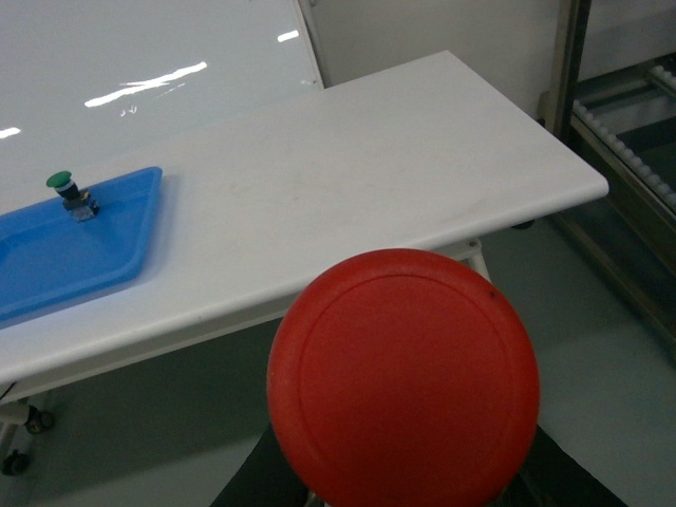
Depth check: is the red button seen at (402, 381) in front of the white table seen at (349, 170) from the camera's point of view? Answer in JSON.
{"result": true}
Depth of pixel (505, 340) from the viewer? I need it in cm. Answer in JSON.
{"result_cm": 6.1}
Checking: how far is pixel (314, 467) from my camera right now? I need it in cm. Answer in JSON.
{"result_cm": 5.9}
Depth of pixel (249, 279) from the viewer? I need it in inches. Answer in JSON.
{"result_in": 19.3}
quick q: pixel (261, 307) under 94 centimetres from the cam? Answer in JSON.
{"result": true}
